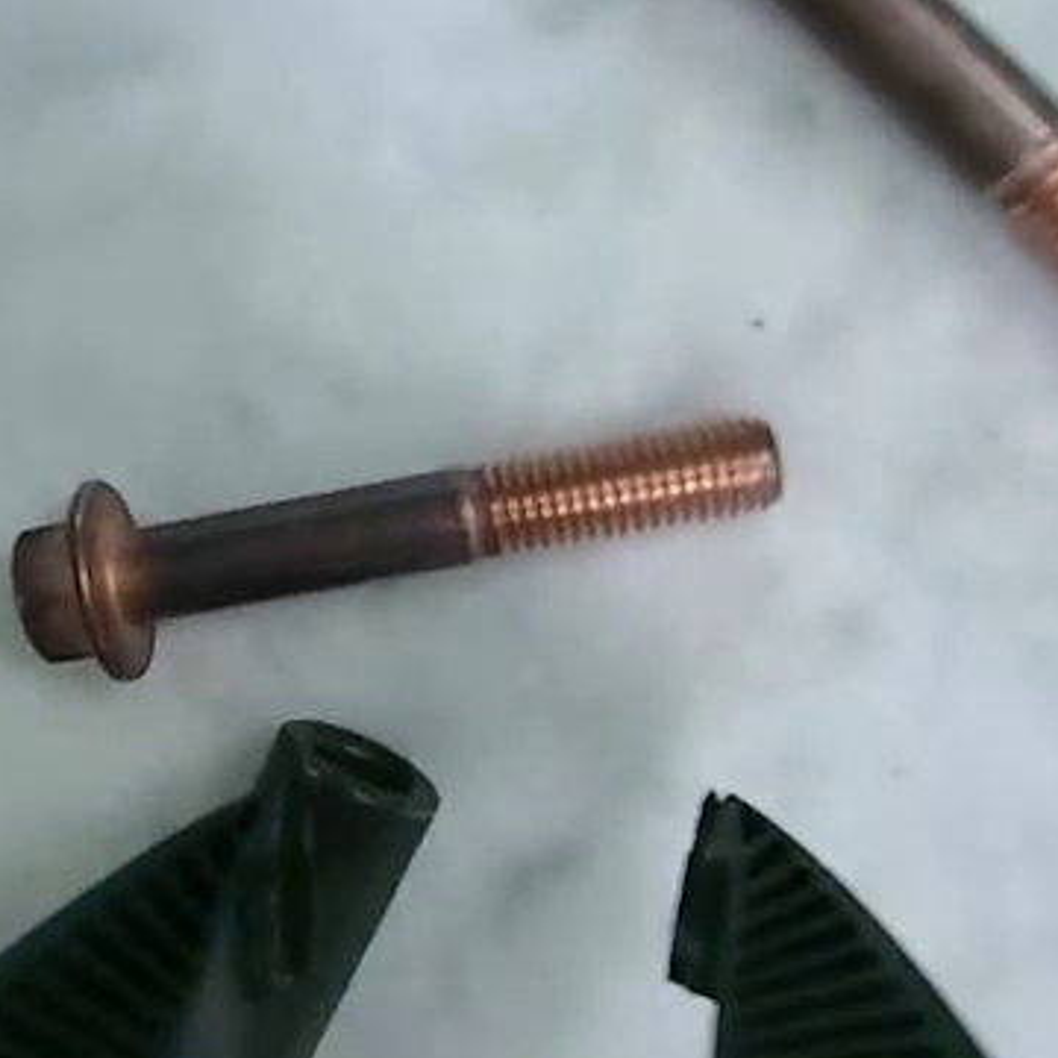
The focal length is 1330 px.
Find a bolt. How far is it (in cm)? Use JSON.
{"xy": [101, 577], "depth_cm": 13.4}
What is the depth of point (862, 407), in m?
0.128
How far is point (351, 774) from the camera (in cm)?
12.4
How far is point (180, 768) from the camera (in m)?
0.151
